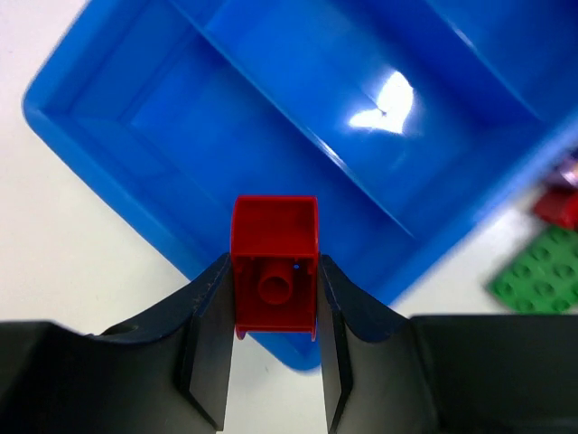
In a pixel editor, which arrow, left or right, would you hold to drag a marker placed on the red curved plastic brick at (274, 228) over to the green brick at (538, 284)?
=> Right
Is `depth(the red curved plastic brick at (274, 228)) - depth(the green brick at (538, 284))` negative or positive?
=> Negative
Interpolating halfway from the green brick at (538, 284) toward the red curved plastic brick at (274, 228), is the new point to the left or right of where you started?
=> Left
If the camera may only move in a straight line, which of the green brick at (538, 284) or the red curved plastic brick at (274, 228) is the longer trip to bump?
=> The green brick
